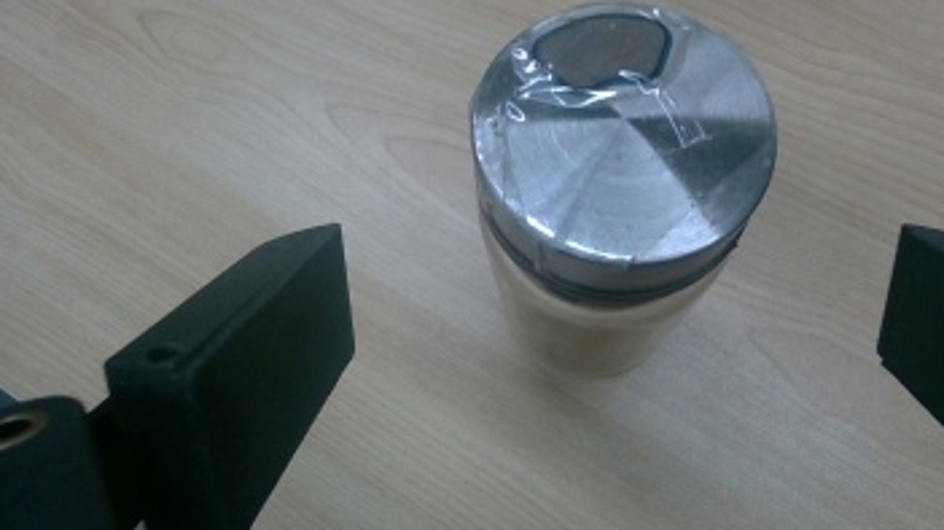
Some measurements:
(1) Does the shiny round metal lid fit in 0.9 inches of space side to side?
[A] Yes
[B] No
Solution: B
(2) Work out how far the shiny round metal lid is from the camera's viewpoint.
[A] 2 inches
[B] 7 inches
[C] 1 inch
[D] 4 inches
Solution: D
